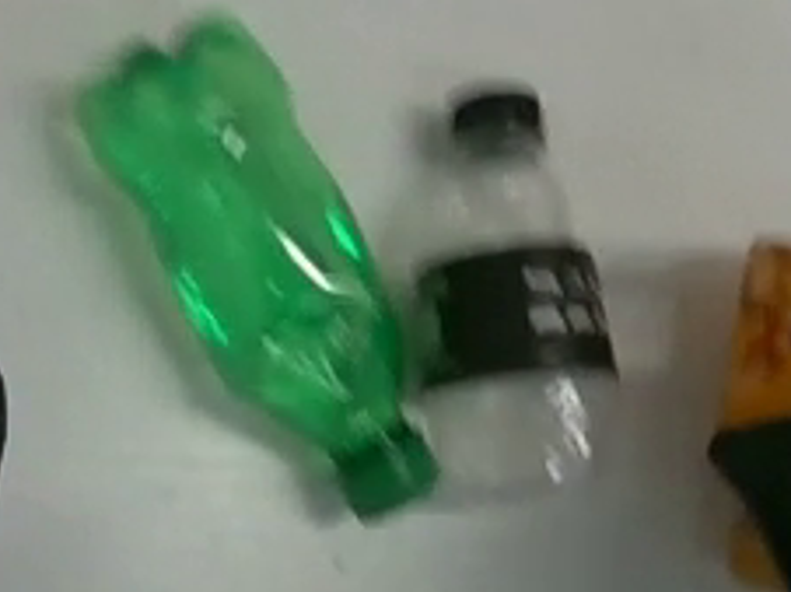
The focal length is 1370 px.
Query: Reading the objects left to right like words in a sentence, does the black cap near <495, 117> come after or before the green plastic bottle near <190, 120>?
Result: After.
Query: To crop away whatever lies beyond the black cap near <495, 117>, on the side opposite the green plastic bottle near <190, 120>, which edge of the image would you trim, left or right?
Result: Right.
